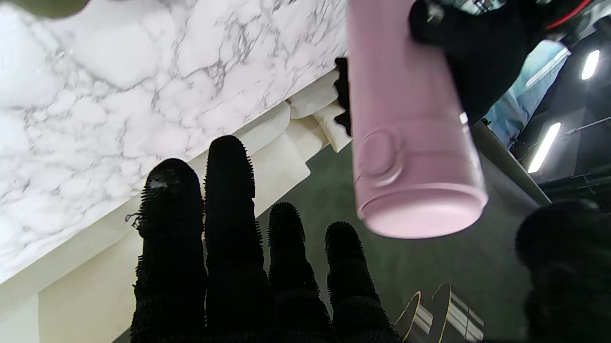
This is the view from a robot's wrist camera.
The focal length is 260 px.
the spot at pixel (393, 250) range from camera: 0.763 meters
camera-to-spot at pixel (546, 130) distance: 2.940 meters
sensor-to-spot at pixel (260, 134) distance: 0.718 meters
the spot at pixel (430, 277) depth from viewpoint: 0.761 meters
